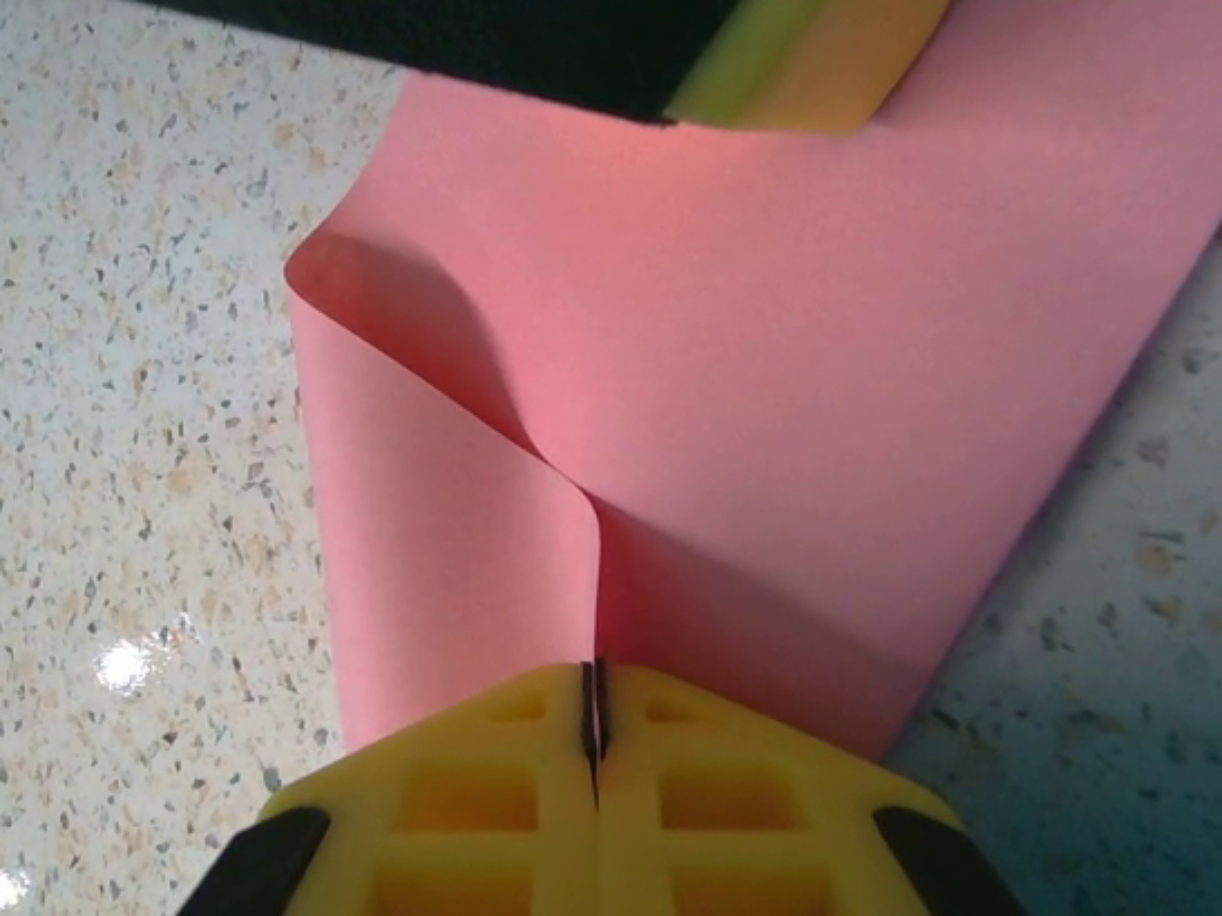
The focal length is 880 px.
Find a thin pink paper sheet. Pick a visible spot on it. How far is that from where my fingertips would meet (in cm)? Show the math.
Where the fingertips would meet: pixel (599, 713), depth ≈ 9.3 cm
Thin pink paper sheet: pixel (814, 363), depth ≈ 8.9 cm
Ahead = object depth − fingertip depth = 8.9 − 9.3 = -0.4 cm
Right of the fingertips ≈ 2.2 cm
Down from the fingertips ≈ -3.7 cm
Distance = √(ahead² + right² + down²) = √((-0.4)² + 2.2² + (-3.7)²) = 4.3 cm
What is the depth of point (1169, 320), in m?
0.075
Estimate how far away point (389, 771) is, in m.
0.068
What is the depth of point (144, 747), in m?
0.137
